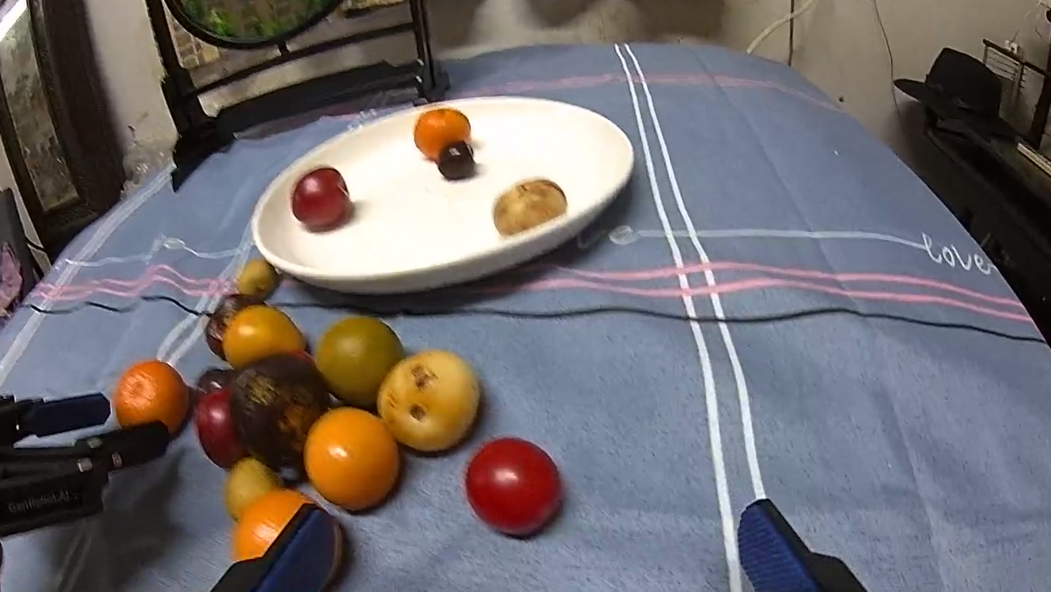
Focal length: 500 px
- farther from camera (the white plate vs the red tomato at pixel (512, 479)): the white plate
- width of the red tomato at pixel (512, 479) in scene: 0.032 m
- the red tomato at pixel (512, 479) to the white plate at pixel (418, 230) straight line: 0.196 m
